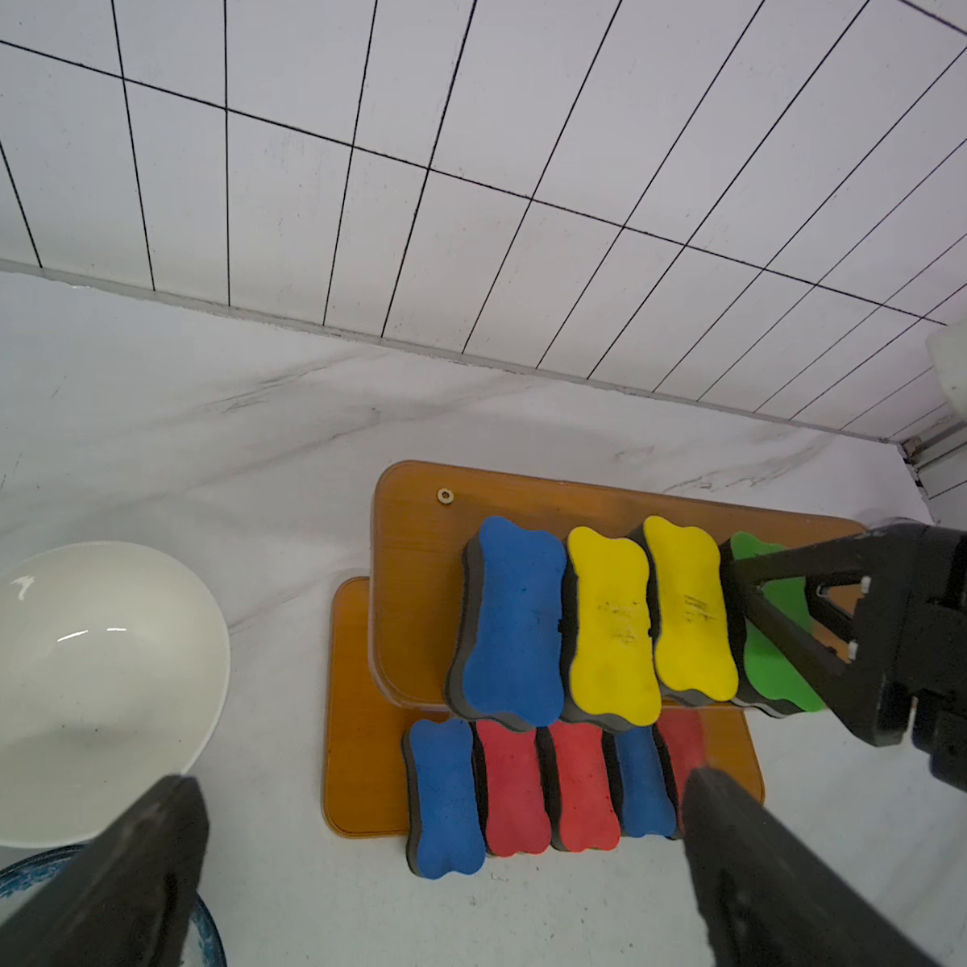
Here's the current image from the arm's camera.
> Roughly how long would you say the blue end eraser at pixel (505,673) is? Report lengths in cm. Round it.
About 7cm.
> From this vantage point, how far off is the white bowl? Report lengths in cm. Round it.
Depth: 27cm.
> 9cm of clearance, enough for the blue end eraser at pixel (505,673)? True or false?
True.
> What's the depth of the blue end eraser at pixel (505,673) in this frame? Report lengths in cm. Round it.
Estimated at 18cm.
